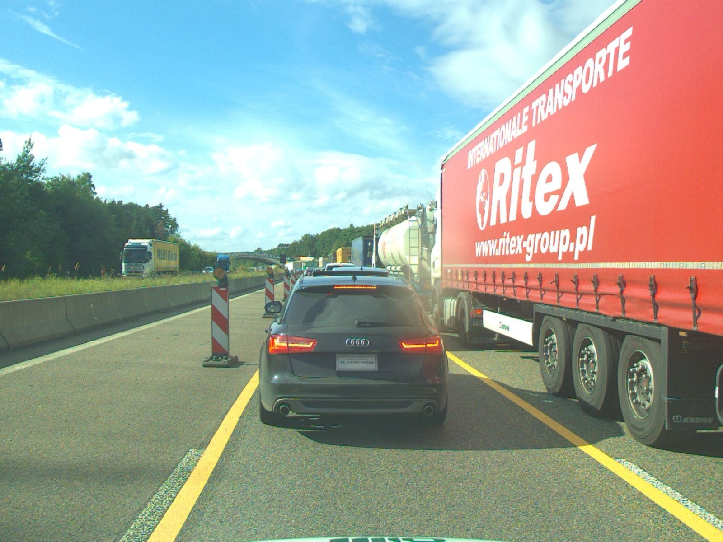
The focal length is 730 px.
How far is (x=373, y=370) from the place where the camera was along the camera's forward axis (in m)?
6.37

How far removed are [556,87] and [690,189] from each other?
363 centimetres

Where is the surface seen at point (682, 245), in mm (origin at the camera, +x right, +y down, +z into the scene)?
(2530, -193, 5794)

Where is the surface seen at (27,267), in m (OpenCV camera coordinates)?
(-31.14, -0.32, 67.49)

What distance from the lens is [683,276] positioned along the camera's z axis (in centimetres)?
575

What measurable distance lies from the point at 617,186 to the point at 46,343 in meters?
11.8

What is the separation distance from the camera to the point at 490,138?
40.7 ft

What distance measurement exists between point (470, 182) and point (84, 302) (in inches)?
395

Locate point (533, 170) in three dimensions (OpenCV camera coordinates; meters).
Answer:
(2.32, -1.29, 9.85)

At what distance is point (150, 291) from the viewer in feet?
80.8

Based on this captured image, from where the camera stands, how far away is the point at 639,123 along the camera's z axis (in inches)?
260

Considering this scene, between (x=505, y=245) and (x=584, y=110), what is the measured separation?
3.57 m

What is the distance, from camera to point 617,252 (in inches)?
276

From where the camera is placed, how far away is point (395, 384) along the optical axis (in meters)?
6.38

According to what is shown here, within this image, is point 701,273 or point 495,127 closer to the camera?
point 701,273

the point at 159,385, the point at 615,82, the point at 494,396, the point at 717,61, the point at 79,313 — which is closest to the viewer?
the point at 717,61

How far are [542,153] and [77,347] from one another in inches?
367

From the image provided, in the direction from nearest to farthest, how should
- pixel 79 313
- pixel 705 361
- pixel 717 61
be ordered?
1. pixel 717 61
2. pixel 705 361
3. pixel 79 313

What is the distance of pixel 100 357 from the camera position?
1225 centimetres

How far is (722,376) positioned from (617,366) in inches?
60.1

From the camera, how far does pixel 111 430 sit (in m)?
6.92

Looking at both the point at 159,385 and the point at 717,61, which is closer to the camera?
the point at 717,61
